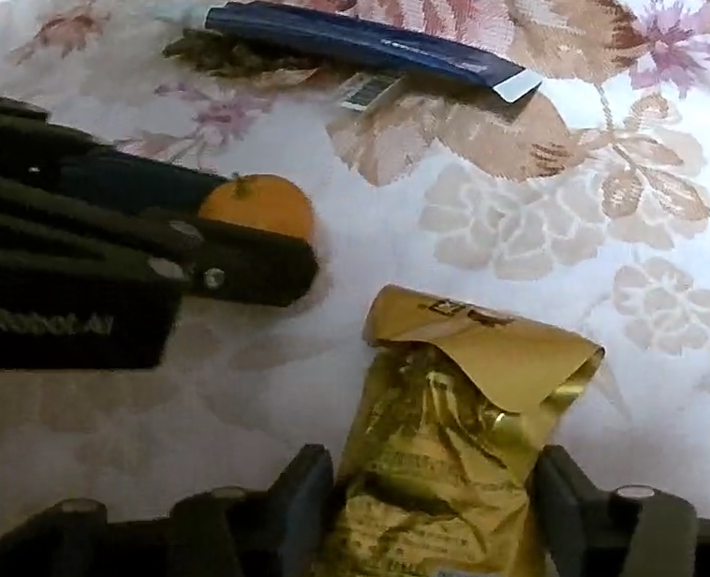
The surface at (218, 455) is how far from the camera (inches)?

6.4 inches

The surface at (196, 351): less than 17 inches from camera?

yes

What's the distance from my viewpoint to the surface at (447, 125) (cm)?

24.6 centimeters

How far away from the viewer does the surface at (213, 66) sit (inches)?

11.2 inches

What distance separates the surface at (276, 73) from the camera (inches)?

10.7 inches

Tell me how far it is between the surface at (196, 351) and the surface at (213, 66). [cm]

14.9 centimeters

